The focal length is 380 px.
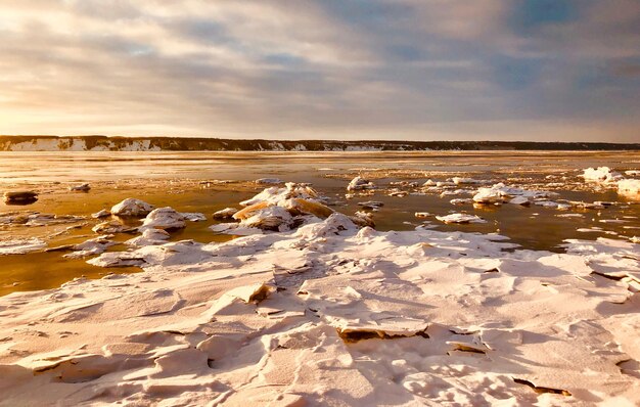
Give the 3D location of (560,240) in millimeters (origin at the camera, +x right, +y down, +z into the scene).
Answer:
(4774, 740, 7492)

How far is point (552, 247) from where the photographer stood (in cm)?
696

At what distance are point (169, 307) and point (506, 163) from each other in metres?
47.5

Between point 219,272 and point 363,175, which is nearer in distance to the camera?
point 219,272

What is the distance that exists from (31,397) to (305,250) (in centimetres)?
444

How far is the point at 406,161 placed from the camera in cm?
4962

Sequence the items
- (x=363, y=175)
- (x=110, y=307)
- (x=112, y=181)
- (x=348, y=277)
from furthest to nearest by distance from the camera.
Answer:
1. (x=363, y=175)
2. (x=112, y=181)
3. (x=348, y=277)
4. (x=110, y=307)

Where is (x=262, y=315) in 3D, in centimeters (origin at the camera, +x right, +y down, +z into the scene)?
(-62, 120, 405)

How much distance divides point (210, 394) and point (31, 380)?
4.44 feet

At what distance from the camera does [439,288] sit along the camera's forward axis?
482 cm

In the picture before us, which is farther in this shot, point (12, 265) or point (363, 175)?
point (363, 175)

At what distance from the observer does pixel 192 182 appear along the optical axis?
20.3 meters

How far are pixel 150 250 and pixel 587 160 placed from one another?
59.8 metres

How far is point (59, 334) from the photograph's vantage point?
11.7 feet

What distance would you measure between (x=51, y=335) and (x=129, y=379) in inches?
48.3

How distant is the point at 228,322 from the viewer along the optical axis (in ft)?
12.7

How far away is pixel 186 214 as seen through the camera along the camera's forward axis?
1051 cm

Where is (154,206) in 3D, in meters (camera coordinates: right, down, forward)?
(-5.37, 0.08, 12.29)

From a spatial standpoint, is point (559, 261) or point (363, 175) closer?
point (559, 261)

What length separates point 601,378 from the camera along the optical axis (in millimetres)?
2889

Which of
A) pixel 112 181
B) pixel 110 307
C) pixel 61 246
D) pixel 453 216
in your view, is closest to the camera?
pixel 110 307

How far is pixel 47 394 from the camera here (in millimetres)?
2682

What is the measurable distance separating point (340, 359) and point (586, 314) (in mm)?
2744
